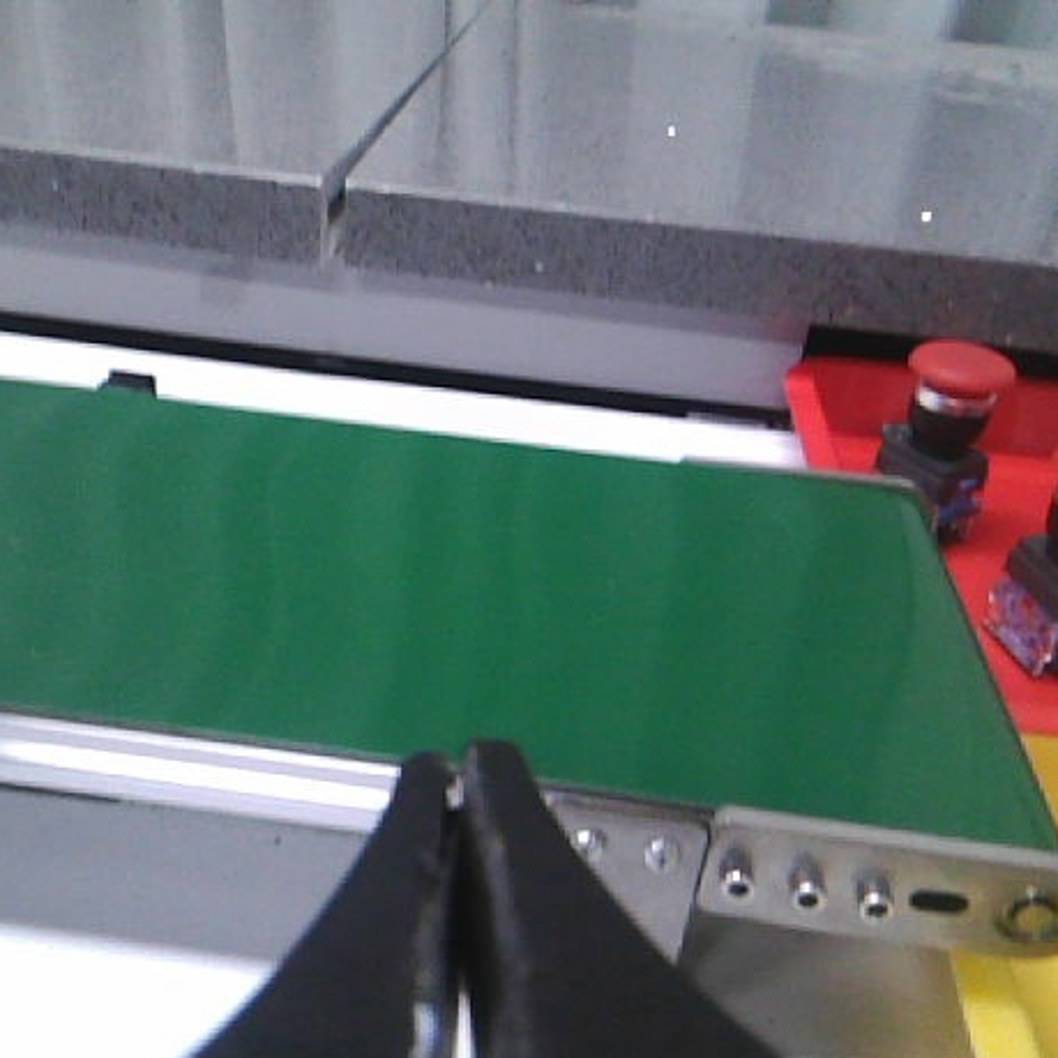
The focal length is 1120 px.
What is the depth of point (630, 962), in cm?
7.6
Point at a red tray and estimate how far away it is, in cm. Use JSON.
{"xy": [844, 397], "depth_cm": 52.4}
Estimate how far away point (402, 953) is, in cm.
7.8
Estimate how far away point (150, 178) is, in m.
0.510
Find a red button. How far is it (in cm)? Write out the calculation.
Pixel: (962, 369)
Edges: (913, 368), (1013, 368)
Apparent span = 1013 - 913 = 100 px
Physical span ~ 3.6 cm
Distance = focal length * physical span / apparent span = 1120 * 3.6 / 100 = 40.3 cm
